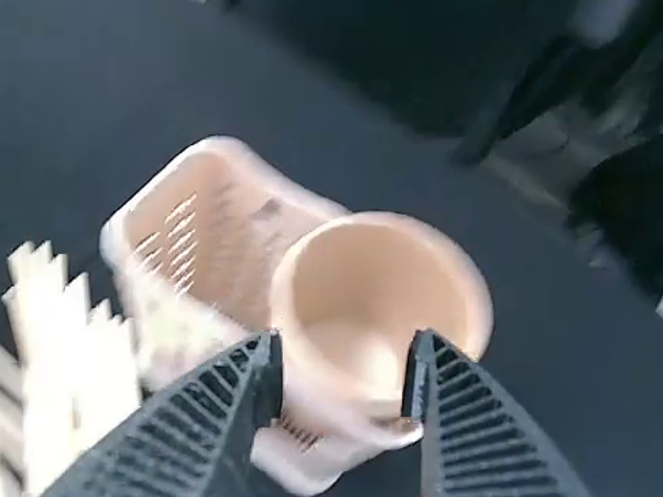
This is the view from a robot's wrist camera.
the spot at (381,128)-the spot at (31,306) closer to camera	the spot at (31,306)
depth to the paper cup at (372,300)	28.8 cm
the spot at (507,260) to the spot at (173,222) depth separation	14.5 cm
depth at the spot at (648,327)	45.2 cm
